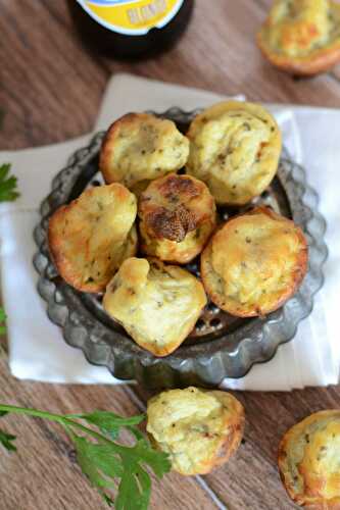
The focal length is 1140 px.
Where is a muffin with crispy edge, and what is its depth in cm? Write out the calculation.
Position in the image: (94, 236)
Opposite edges: (69, 284), (118, 184)
Size in the image = √((118 - 69)² + (284 - 184)²) = 111 px
True size ≈ 5.5 cm
Depth = focal length · true size / size in the image = 1140 · 5.5 / 111 = 56.5 cm
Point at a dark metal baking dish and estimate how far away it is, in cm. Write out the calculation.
Position in the image: (213, 326)
Opposite edges: (42, 296), (322, 284)
Size in the image = √((322 - 42)² + (296 - 284)²) = 280 px
True size ≈ 14.6 cm
Depth = focal length · true size / size in the image = 1140 · 14.6 / 280 = 59.4 cm
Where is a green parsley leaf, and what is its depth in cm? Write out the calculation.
Position in the image: (110, 421)
Opposite edges: (69, 416), (140, 422)
Size in the image = √((140 - 69)² + (422 - 416)²) = 71 px
True size ≈ 3.5 cm
Depth = focal length · true size / size in the image = 1140 · 3.5 / 71 = 56.2 cm
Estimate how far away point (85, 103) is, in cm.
69.5
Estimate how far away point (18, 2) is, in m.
0.723
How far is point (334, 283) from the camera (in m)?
0.623
